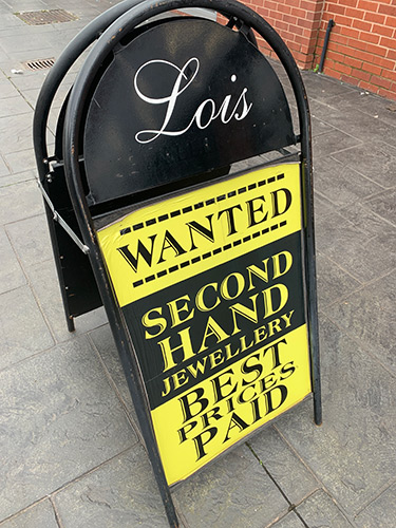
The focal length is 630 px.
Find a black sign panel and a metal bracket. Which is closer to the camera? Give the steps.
Black sign panel: pixel (180, 109), depth ≈ 141.7 cm
Metal bracket: pixel (61, 221), depth ≈ 158.6 cm
Compare the depths: 141.7 < 158.6
Closer to the camera: black sign panel
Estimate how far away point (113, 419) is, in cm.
207.9
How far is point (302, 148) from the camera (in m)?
1.656
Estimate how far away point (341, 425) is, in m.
2.059
